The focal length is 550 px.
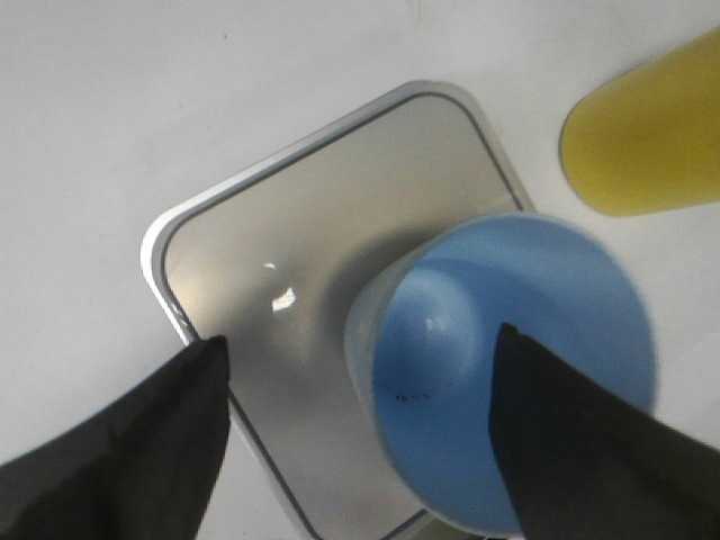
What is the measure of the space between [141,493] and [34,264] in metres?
0.17

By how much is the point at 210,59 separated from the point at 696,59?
7.10 inches

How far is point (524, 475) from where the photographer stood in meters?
0.10

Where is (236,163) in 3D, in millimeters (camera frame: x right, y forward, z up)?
(-52, 233, 34)

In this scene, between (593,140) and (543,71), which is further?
(543,71)

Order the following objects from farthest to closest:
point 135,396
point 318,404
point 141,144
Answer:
point 141,144
point 318,404
point 135,396

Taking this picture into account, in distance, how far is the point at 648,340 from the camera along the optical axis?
0.435ft

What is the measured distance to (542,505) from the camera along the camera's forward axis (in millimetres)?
94

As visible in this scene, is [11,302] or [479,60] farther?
[479,60]

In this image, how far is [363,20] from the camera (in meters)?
0.25

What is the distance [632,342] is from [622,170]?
0.340 ft

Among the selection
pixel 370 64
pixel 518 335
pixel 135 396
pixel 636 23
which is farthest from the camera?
pixel 636 23

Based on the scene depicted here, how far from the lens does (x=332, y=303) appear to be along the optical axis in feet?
0.66

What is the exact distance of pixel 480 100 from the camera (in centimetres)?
25.2

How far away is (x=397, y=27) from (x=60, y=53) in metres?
0.14

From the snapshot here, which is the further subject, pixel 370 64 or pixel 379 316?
pixel 370 64

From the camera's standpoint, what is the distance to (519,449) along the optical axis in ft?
0.34

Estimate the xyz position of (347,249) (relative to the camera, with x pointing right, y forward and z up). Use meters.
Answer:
(-0.005, 0.204, -0.002)

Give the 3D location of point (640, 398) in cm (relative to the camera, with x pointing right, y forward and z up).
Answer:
(7.0, 13.8, -3.8)

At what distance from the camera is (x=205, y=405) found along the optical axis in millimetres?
101

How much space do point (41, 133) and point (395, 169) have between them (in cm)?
14.1

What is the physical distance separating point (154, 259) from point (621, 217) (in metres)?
0.20

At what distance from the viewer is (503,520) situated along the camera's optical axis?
12.9 centimetres
